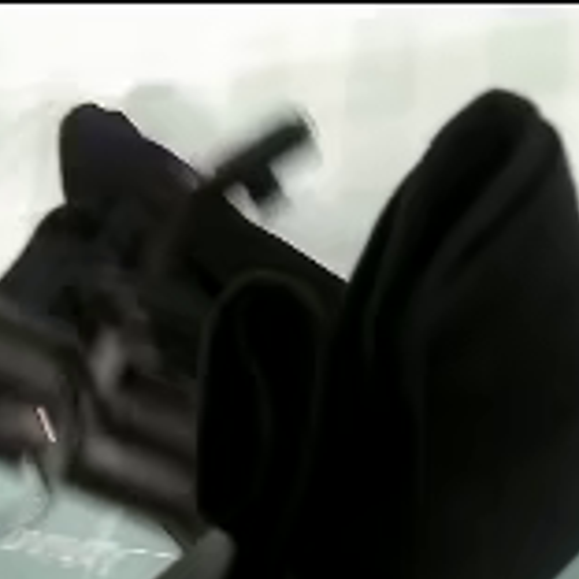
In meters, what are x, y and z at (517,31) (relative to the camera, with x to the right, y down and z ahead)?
(0.115, -0.130, 0.448)

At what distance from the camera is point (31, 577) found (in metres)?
0.53

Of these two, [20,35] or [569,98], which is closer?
[569,98]

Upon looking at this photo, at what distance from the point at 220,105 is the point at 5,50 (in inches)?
7.67

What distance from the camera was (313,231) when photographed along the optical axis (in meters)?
0.48

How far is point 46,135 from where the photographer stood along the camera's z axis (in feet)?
1.92

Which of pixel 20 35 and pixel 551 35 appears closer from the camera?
pixel 551 35

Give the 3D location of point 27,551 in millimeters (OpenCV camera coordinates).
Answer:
(-169, 168, 532)

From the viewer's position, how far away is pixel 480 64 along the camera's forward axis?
0.45 meters

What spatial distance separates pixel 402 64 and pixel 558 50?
81mm

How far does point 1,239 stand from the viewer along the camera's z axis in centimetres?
58.8

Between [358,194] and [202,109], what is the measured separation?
0.402ft

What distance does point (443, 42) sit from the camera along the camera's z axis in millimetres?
465

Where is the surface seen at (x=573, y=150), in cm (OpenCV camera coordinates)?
(13.7, -6.7, 42.3)

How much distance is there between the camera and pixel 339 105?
0.49 metres

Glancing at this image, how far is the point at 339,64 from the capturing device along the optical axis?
492 mm

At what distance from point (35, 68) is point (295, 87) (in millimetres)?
208

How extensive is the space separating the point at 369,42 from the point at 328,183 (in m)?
0.08

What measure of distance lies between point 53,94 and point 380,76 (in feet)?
0.78

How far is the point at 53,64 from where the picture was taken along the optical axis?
0.59 metres
